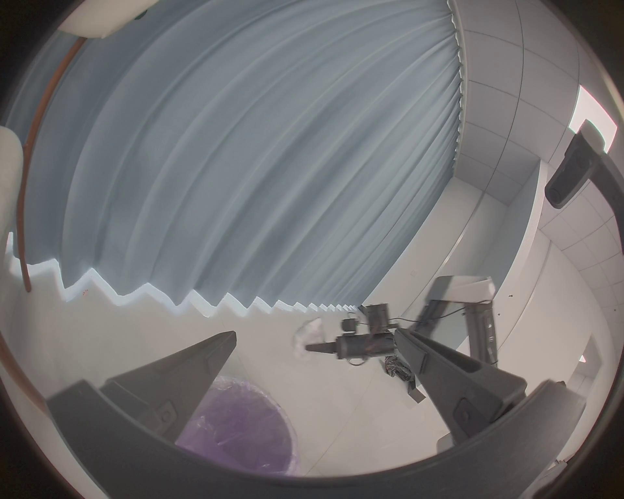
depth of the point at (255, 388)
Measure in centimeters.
27.2 cm
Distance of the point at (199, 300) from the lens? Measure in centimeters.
63.2 cm
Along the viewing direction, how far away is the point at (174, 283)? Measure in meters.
0.500 m
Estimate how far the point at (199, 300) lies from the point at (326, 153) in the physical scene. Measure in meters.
0.790 m
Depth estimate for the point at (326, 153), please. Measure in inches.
22.1 in
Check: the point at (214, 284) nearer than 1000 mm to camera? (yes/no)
yes
